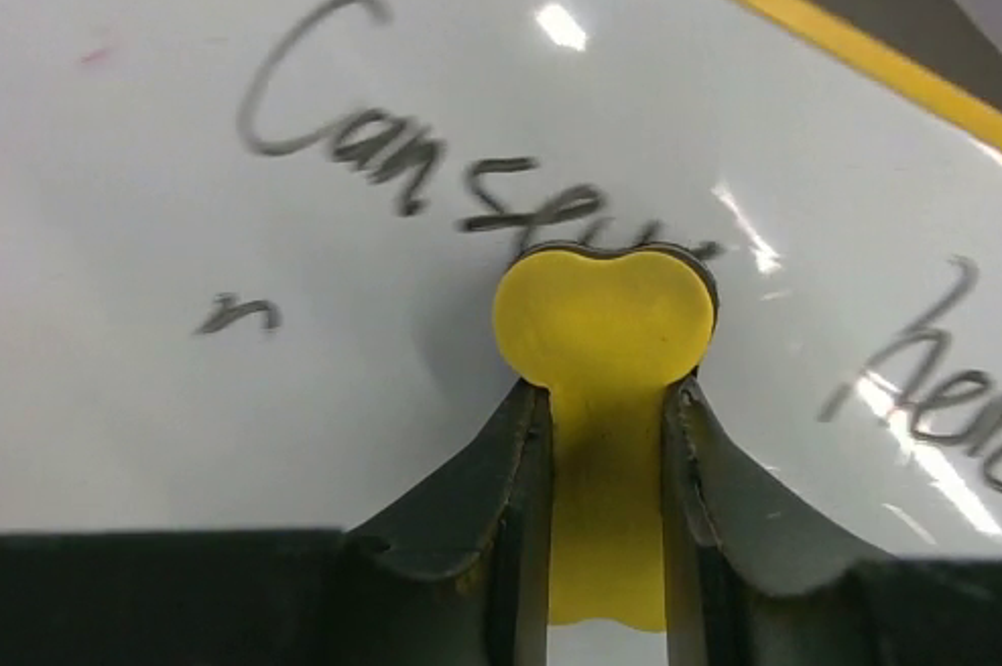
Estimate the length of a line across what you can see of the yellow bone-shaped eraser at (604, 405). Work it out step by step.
Physical size ≈ 6.2 cm
Edges: (604, 252), (604, 616)
Size in the image = 616 − 252 = 364 px
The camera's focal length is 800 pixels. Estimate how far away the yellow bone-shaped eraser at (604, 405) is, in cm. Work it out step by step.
Depth = focal length × physical size / size in the image = 800 × 6.2 / 364 = 13.6 cm
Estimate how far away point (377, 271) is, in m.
0.146
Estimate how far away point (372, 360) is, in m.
0.151
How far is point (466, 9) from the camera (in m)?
0.135
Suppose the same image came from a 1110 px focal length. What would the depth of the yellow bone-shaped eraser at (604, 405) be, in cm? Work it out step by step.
Depth = focal length × physical size / size in the image = 1110 × 6.2 / 364 = 18.9 cm
